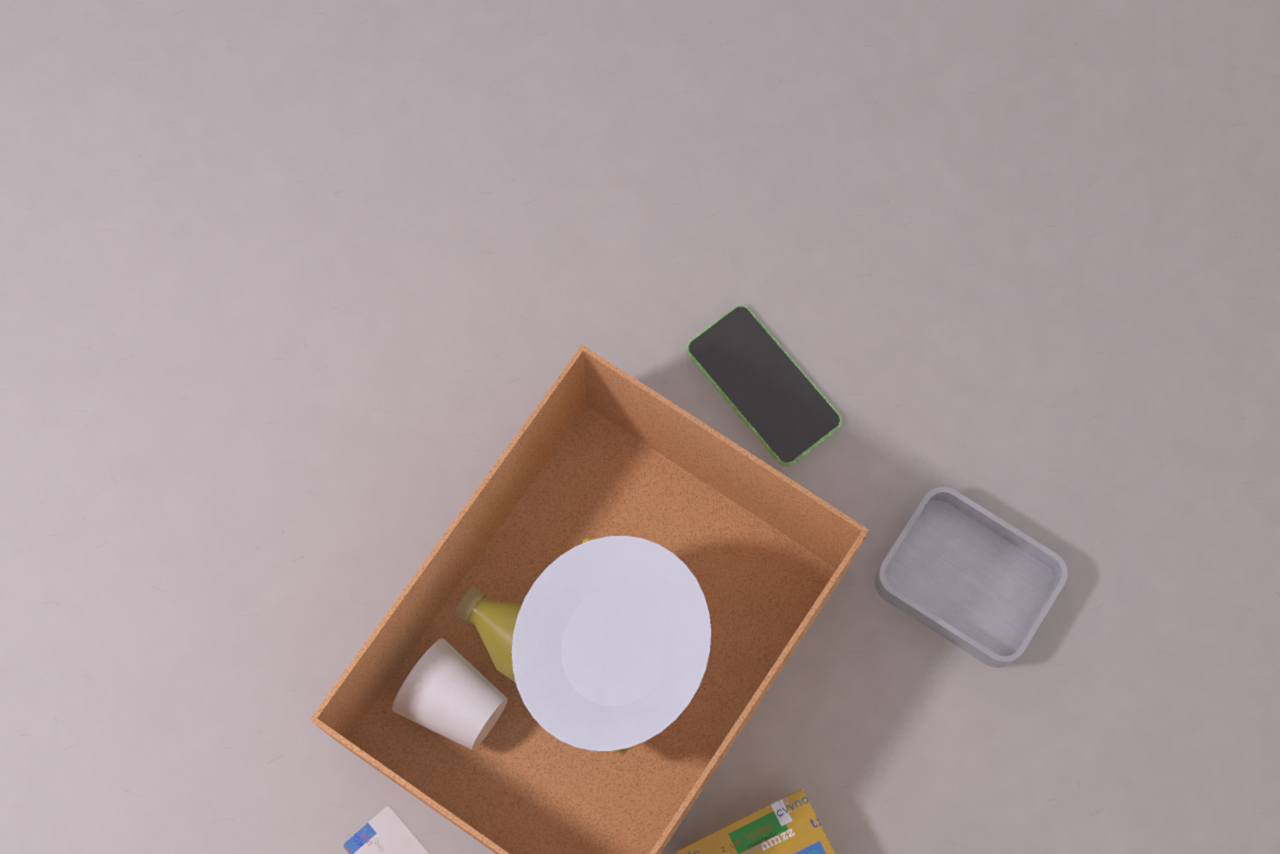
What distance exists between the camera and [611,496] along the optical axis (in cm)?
177.5

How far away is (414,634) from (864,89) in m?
0.72

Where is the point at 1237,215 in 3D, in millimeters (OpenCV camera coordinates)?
(600, -212, 1864)

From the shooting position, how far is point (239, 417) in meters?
1.80

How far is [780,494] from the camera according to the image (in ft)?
5.42

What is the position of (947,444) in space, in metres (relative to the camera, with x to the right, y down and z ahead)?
(0.297, 0.017, 1.795)

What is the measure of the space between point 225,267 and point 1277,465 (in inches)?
41.18

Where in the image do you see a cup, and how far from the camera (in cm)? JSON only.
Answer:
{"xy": [450, 697], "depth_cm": 164.7}

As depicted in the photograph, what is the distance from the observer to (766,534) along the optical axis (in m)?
1.76

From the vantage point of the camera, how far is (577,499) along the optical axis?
1774mm

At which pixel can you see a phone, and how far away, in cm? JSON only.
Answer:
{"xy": [763, 385], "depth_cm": 180.2}

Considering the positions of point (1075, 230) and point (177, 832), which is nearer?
point (177, 832)

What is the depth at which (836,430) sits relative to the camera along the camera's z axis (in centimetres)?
179.5

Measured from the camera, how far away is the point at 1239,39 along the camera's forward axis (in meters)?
1.92

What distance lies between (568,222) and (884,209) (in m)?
0.32

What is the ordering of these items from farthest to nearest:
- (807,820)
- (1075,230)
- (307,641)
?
(1075,230)
(307,641)
(807,820)

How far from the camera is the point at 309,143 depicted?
188.0 centimetres

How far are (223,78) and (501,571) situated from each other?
0.59 m

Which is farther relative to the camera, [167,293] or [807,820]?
[167,293]
